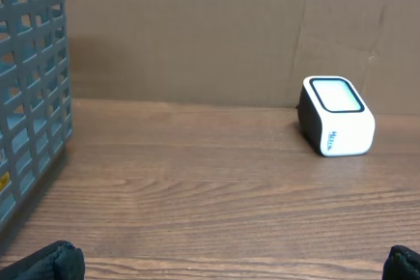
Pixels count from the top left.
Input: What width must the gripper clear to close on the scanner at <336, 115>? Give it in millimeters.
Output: approx. 115 millimeters
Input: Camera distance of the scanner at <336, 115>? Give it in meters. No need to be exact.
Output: approx. 0.46 meters
